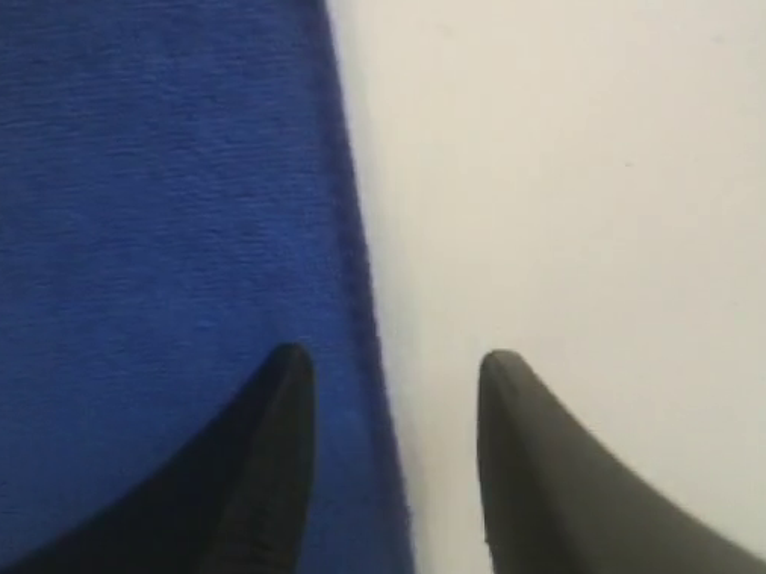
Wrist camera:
the towel near (109,179) L/R of the jaws: Left.
forward gripper travel left to the towel near (109,179): 0.8 inches.
wrist frame vert delta from the gripper's centerline to the towel near (109,179): 1.2 inches up.
